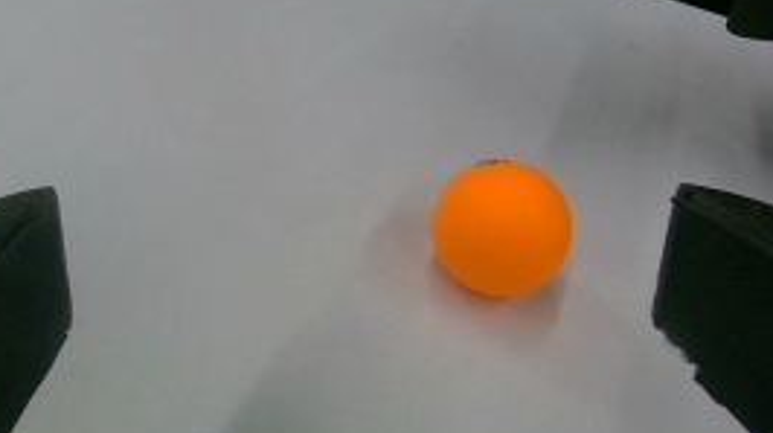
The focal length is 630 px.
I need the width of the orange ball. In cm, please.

Approximately 3.8 cm

